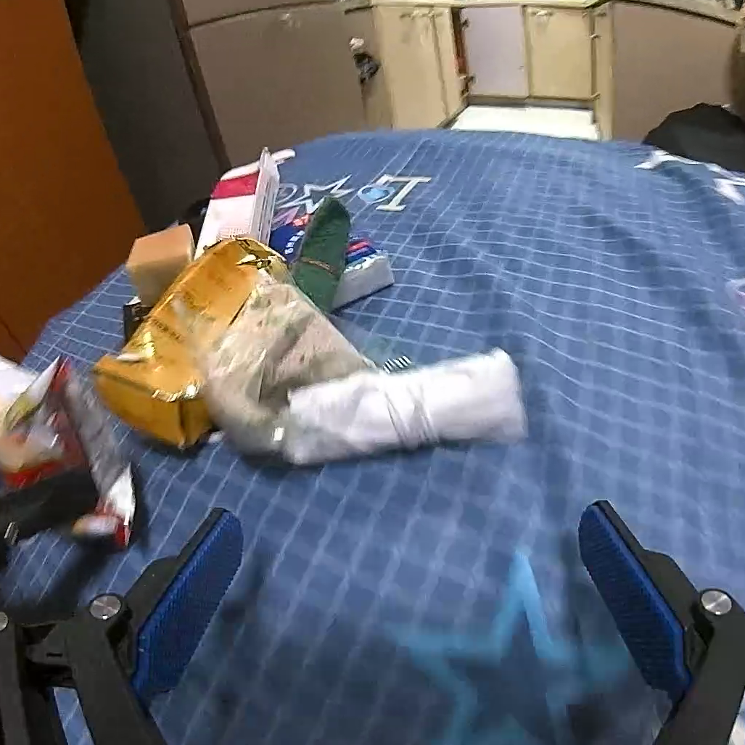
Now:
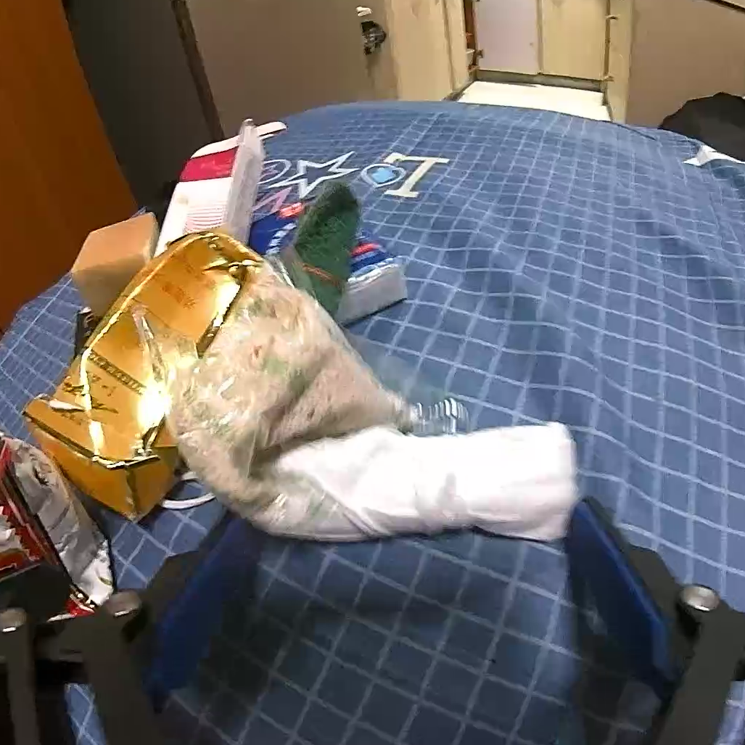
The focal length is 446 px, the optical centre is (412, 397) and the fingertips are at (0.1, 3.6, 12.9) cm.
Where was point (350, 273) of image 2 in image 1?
[346, 264]
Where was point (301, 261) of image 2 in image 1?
[305, 257]
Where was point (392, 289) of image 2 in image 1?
[382, 273]
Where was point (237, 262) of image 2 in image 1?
[263, 259]
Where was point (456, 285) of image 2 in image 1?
[431, 272]
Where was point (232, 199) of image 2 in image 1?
[256, 211]
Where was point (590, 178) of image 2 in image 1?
[547, 185]
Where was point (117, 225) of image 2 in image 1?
[158, 234]
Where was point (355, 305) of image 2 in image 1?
[352, 288]
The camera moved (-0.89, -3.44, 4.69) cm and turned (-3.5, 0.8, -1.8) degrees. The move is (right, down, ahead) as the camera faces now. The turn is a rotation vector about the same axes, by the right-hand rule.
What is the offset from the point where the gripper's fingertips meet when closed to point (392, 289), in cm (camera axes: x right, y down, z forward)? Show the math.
In image 1: (382, 273)
Lens distortion: small
Without the rotation = (382, 273) rotated by (3.5, -0.8, 1.8) degrees = (380, 242)
Parallax in y = 242 - 289 = -47 px
Pixels from centre = 242 - 397 = -155 px
Depth = (focal length · move down - pixels from centre · move ahead) / parallax = (446 · (-3.44) - (-155) · 4.69) / (-47) = (-1534.24 - (-726.95)) / (-47) = -807.29 / (-47) = 17.2 cm
Right of the camera = (x - centre x) · depth / focal length = (392 - 412) · 17.2 / 446 = -0.8 cm
Down from the camera = (y - centre y) · depth / focal length = (289 - 397) · 17.2 / 446 = -4.2 cm
Offset = (right, down, depth) - fingertips = (-0.8, -4.2, 17.2) - (0.1, 3.6, 12.9) = (-0.9, -7.8, 4.3) cm
Would the fingertips close on that exact spot? no
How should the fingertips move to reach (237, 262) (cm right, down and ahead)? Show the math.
In image 1: (263, 259)
Lens distortion: too large to triangulate
Depth by eye ≈ 14.1 cm
Right of the camera ≈ -6.1 cm
Down from the camera ≈ -4.6 cm
Offset = (right, down, depth) - fingertips = (-6.1, -4.6, 14.1) - (0.1, 3.6, 12.9) = (-6.2, -8.2, 1.2) cm
Would the fingertips close on that exact spot? no
